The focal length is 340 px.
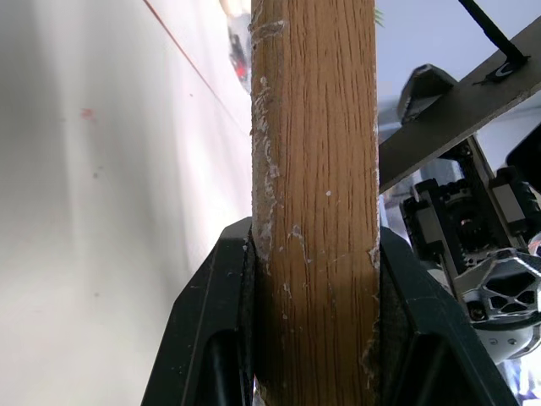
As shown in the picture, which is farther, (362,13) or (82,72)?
(82,72)

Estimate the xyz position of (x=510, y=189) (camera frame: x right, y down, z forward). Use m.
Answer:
(0.109, -0.007, 0.149)

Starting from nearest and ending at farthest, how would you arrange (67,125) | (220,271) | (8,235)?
1. (220,271)
2. (8,235)
3. (67,125)

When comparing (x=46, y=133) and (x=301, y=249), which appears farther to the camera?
(x=46, y=133)

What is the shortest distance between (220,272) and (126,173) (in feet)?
0.539

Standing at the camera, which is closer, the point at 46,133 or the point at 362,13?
the point at 362,13

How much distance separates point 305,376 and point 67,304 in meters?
0.124

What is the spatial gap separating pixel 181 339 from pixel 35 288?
107 mm

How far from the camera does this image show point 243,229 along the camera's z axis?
8.2 cm

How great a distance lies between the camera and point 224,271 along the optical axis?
0.067m

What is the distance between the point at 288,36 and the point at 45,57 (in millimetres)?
143

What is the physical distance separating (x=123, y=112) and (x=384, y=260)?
202 mm

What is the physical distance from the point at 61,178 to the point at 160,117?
0.128 metres

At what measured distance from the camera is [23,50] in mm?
145

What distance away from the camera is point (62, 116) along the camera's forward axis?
0.530 feet

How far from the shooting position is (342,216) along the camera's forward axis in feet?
0.228

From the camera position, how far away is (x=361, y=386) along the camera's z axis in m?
0.067

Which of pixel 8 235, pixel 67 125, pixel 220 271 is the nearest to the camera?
pixel 220 271

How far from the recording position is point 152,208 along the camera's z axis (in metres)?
0.232

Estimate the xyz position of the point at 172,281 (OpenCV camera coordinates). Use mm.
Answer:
(-71, 56, 241)

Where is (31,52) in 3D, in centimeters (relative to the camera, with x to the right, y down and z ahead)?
(-10.9, -6.9, 15.0)

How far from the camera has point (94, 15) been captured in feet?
0.670

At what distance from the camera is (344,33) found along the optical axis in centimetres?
7.4
